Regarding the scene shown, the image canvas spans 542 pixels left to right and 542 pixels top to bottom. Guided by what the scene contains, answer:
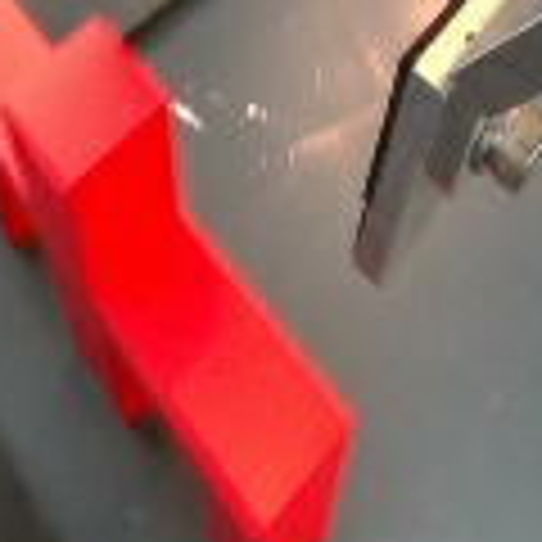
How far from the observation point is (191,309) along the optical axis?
180 millimetres

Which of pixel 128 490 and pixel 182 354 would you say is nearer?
pixel 182 354

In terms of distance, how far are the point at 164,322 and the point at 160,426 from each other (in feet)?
0.22

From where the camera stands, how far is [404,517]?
0.757ft

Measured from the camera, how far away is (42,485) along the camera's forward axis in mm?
228

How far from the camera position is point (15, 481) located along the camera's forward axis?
0.716 ft

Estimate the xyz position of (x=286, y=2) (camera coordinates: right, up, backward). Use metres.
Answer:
(0.007, 0.092, -0.322)

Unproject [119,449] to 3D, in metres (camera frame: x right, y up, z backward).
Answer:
(-0.051, -0.045, -0.234)

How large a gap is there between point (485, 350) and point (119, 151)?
0.15 metres

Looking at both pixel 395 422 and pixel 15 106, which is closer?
pixel 15 106

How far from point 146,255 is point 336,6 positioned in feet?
0.57

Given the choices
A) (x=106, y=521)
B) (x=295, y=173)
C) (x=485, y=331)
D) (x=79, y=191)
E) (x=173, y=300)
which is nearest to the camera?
(x=79, y=191)

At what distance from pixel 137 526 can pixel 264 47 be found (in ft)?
0.54

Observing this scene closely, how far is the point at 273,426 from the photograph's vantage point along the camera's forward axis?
16.9 cm

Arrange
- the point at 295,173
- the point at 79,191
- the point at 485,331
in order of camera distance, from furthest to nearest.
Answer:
the point at 295,173 → the point at 485,331 → the point at 79,191

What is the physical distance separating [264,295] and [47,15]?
126 millimetres

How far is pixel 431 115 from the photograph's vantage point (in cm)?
11.5

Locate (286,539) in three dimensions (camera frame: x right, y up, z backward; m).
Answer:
(0.003, -0.051, -0.184)

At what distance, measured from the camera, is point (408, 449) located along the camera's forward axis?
240 mm

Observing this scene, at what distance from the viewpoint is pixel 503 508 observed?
0.23 metres

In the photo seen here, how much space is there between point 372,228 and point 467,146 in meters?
0.03

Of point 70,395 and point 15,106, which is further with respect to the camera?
point 70,395

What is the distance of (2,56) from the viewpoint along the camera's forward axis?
213 mm
